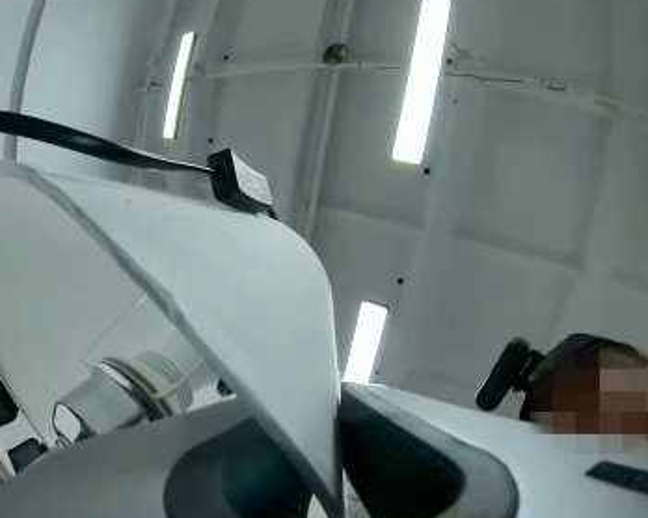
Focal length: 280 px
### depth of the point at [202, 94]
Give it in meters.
3.09m from the camera.

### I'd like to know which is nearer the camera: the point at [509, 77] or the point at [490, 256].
The point at [509, 77] is closer.

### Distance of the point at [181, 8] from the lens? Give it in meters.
Depth: 2.98m.

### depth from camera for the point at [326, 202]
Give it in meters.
2.86m, roughly.

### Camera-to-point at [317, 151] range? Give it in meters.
I'd say 2.73m.

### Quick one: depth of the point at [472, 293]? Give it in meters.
Around 2.45m.

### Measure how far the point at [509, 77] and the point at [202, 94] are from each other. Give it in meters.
That's roughly 3.38m.

